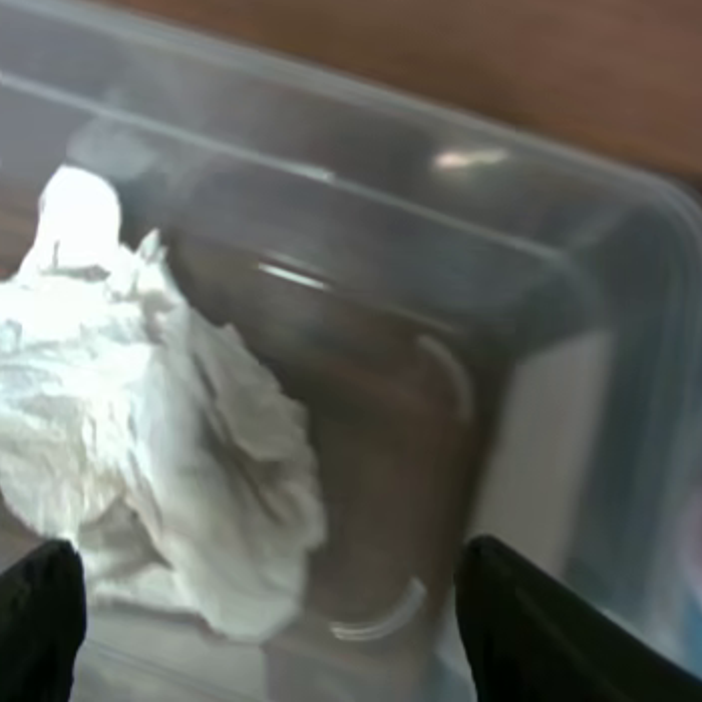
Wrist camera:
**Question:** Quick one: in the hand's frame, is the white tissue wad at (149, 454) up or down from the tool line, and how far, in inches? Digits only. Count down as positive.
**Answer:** 1.4

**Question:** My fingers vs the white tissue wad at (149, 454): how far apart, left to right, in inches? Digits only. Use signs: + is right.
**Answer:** -1.2

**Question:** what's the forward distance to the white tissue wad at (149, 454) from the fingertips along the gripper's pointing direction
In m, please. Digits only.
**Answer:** 0.077

